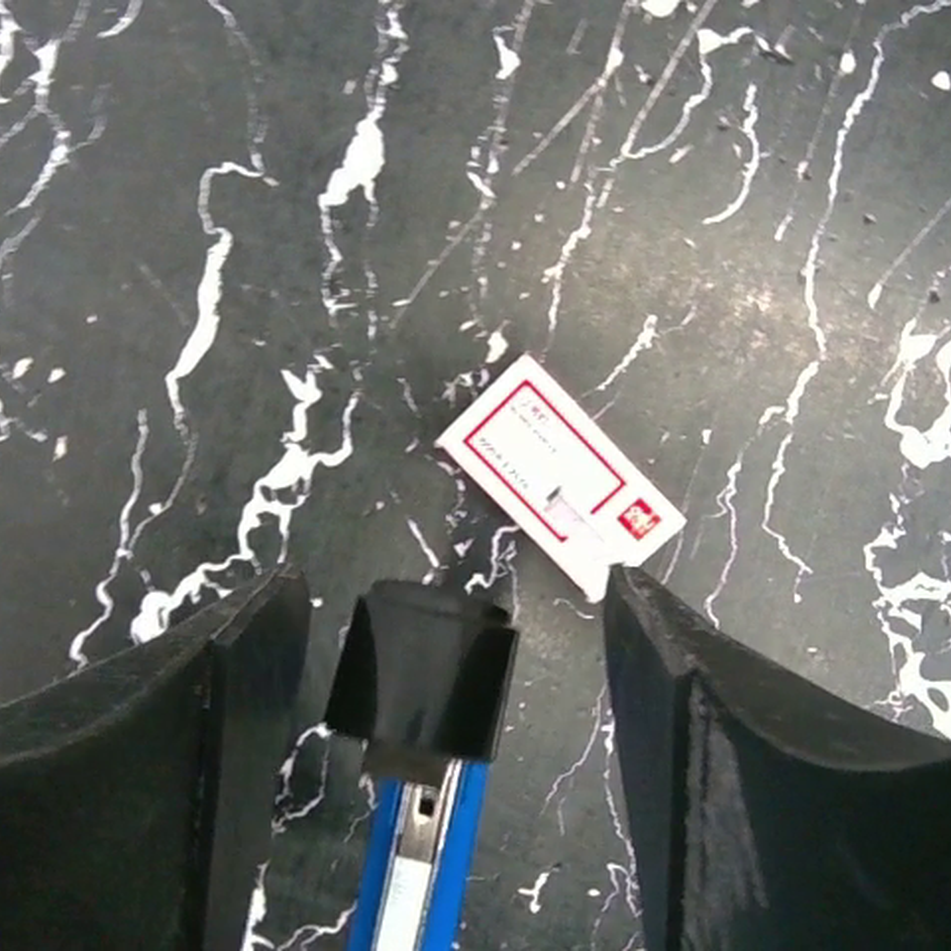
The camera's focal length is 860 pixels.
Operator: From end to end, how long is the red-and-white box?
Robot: around 2.7 inches
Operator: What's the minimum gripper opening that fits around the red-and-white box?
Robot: around 1.4 inches
